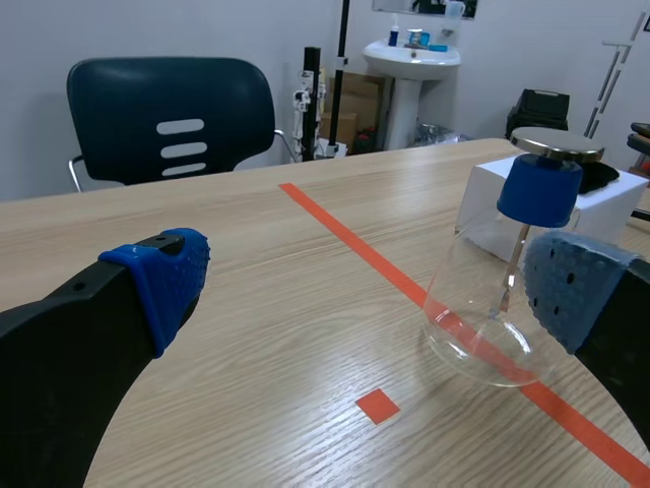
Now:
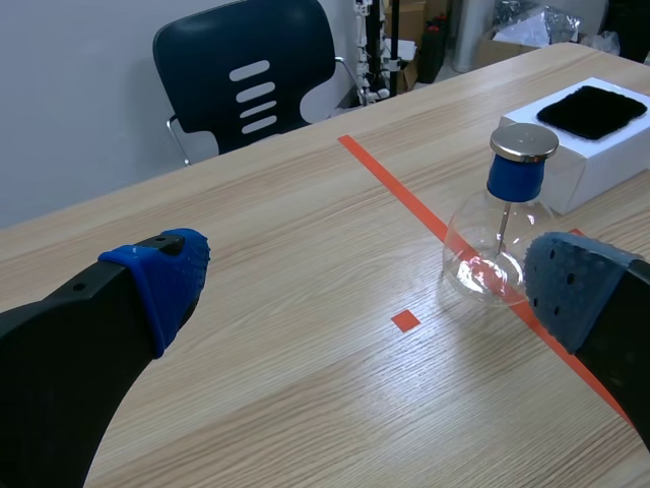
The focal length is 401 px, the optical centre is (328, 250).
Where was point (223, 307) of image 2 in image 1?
hidden
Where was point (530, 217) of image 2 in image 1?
hidden
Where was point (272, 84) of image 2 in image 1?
[204, 145]
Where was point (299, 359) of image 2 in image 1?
[202, 471]
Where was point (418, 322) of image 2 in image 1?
[397, 409]
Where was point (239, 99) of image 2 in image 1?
[163, 153]
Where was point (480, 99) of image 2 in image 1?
[431, 169]
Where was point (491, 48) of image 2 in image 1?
hidden
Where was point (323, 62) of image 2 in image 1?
[261, 134]
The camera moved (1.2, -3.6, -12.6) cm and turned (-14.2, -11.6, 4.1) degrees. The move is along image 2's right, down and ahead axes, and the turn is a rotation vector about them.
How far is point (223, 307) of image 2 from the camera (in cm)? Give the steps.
Same point in image 1: hidden, so can't triangulate
Depth ~ 40.4 cm
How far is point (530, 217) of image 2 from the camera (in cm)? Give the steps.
Same point in image 1: hidden, so can't triangulate
Depth ~ 31.5 cm
